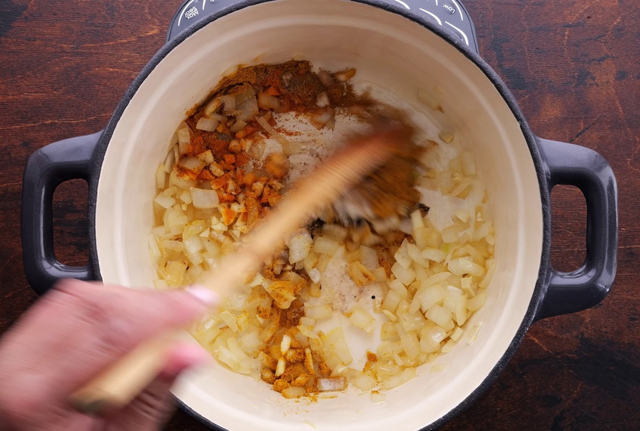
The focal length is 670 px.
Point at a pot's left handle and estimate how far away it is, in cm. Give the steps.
Pixel: (41, 208)
Endpoints: (37, 291), (63, 140)
Apparent size = √((63 - 37)² + (291 - 140)²) = 153 px
Actual size ≈ 8.0 cm
Distance from the camera = focal length · actual size / apparent size = 670 · 8.0 / 153 = 35.0 cm
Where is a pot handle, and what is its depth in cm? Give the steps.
Pixel: (597, 229)
Endpoints: (582, 309), (583, 146)
Apparent size = √((583 - 582)² + (309 - 146)²) = 163 px
Actual size ≈ 8.6 cm
Distance from the camera = focal length · actual size / apparent size = 670 · 8.6 / 163 = 35.3 cm
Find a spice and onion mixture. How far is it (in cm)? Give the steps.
Pixel: (328, 257)
Endpoints: (177, 132), (469, 342)
Apparent size = √((469 - 177)² + (342 - 132)²) = 360 px
Actual size ≈ 23.8 cm
Distance from the camera = focal length · actual size / apparent size = 670 · 23.8 / 360 = 44.3 cm
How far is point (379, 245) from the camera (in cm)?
45.1
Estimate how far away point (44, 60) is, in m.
0.428
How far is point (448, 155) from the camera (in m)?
0.451
